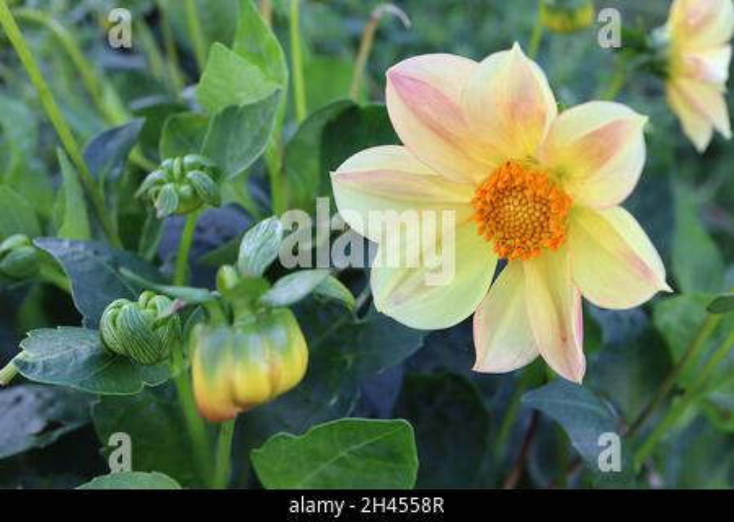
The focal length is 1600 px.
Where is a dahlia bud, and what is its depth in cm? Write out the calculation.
Position in the image: (247, 362)
Edge pixels: (194, 393), (300, 331)
Size in pixels = √((300 - 194)² + (393 - 331)²) = 123 px
Real size ≈ 3.2 cm
Depth = focal length × real size / size in pixels = 1600 × 3.2 / 123 = 41.6 cm
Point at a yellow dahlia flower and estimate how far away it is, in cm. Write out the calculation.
Position in the image: (508, 207)
Edge pixels: (400, 64), (583, 374)
Size in pixels = √((583 - 400)² + (374 - 64)²) = 360 px
Real size ≈ 10.4 cm
Depth = focal length × real size / size in pixels = 1600 × 10.4 / 360 = 46.2 cm
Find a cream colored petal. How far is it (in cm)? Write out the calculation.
Position in the image: (393, 190)
Edge pixels: (331, 185), (472, 193)
Size in pixels = √((472 - 331)² + (193 - 185)²) = 141 px
Real size ≈ 4.1 cm
Depth = focal length × real size / size in pixels = 1600 × 4.1 / 141 = 46.5 cm
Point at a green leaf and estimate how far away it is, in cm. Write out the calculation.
Position in the image: (340, 457)
Edge pixels: (253, 464), (415, 452)
Size in pixels = √((415 - 253)² + (464 - 452)²) = 162 px
Real size ≈ 4.7 cm
Depth = focal length × real size / size in pixels = 1600 × 4.7 / 162 = 46.4 cm
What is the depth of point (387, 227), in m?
0.466
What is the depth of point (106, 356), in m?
0.454
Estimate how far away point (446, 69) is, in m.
0.449
